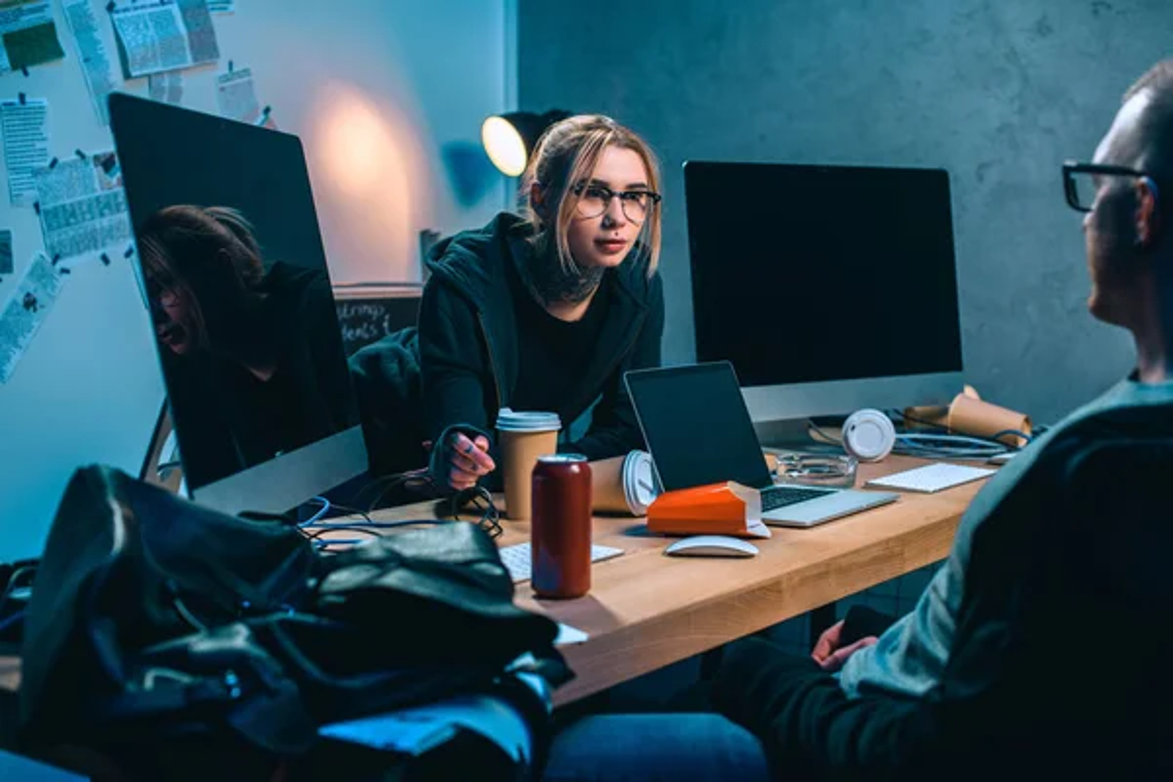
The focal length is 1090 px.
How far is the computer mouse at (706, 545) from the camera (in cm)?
136.2
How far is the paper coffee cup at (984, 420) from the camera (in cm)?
226.4
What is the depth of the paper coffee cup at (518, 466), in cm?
152.4
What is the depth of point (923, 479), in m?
1.91
